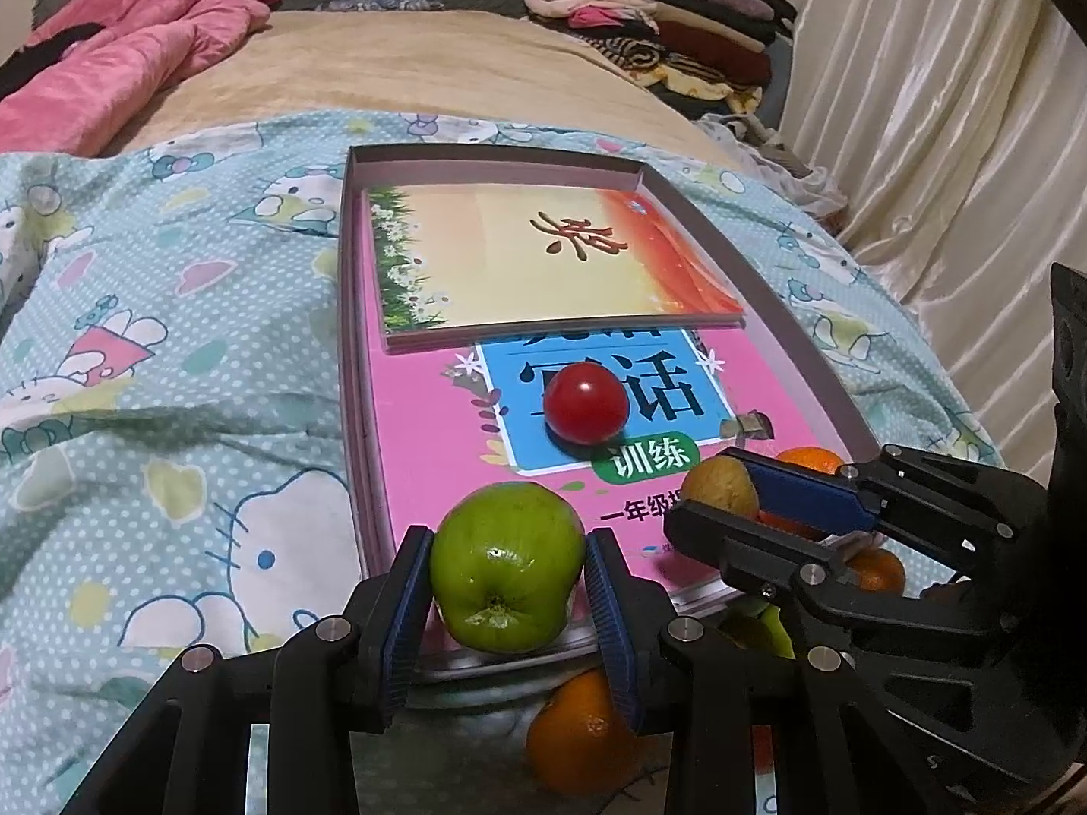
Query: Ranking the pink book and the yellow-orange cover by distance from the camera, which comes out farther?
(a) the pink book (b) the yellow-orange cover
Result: (b)
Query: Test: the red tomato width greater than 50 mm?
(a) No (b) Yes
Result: (a)
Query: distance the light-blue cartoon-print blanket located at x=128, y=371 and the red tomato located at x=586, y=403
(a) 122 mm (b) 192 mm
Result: (b)
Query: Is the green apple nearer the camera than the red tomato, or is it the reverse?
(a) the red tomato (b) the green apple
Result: (b)
